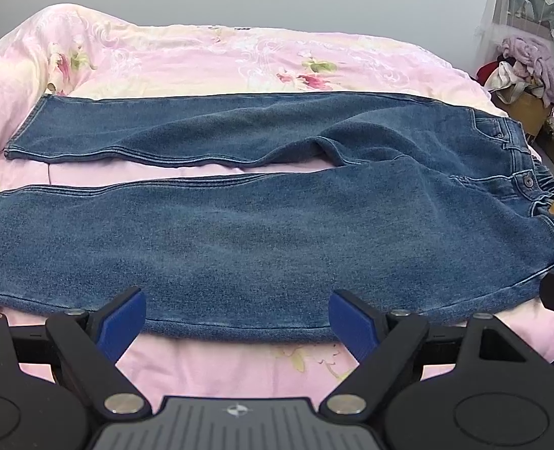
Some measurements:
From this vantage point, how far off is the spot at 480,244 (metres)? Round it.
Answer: roughly 0.41 metres
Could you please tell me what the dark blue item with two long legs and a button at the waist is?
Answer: A pair of jeans.
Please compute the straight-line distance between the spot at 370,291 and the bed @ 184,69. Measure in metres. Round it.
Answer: roughly 0.60 metres
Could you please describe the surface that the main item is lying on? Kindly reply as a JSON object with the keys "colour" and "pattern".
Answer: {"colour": "pale pink", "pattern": "floral"}
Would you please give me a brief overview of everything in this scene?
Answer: A pair of blue denim jeans is laid out sideways on a pale pink floral cover, with the waistband towards the right. The dark gripper jaws with blue pads reach in from the bottom of the view. A pale wall is visible behind, and some crumpled fabric is piled in the top right corner.
